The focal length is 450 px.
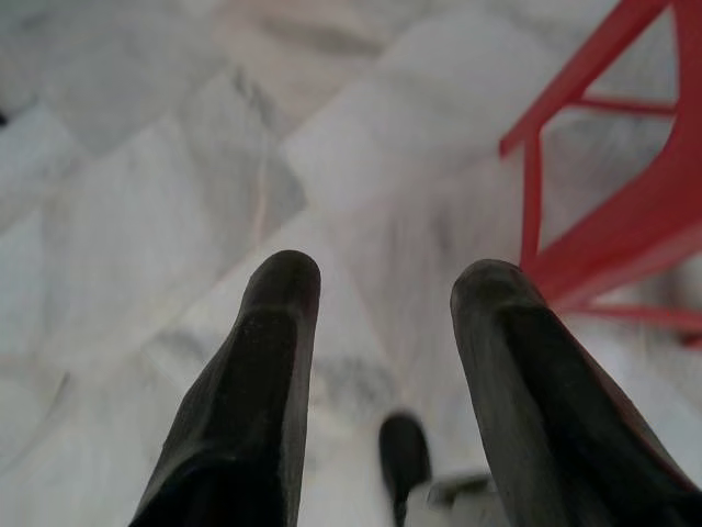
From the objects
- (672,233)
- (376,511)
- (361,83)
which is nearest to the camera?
(672,233)

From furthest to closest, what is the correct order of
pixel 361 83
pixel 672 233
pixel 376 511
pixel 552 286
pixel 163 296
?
1. pixel 361 83
2. pixel 163 296
3. pixel 376 511
4. pixel 552 286
5. pixel 672 233

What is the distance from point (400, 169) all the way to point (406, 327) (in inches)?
11.00

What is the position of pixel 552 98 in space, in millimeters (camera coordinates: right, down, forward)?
(270, -220, 584)

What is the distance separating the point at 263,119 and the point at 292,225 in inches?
8.64

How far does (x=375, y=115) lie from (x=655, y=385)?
0.627 metres

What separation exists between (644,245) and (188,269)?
24.80 inches

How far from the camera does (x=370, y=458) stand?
62.9 centimetres

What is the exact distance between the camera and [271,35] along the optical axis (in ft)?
2.791

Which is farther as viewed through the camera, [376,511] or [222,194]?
[222,194]

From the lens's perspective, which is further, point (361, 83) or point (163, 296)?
point (361, 83)

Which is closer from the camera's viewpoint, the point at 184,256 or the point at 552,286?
the point at 552,286

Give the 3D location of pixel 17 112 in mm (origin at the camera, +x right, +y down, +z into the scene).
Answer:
(-630, -285, 837)

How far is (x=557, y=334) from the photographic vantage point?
7.0cm

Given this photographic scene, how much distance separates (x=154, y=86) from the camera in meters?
0.834

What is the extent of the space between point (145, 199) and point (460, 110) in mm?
592

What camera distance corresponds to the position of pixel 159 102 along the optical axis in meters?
0.825

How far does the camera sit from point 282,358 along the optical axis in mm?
63

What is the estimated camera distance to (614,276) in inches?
17.07

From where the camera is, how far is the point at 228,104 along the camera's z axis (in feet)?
2.676

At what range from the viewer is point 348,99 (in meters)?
0.815

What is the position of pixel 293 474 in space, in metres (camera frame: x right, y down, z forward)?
(-0.009, 0.033, 0.068)

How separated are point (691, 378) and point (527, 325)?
30.13 inches
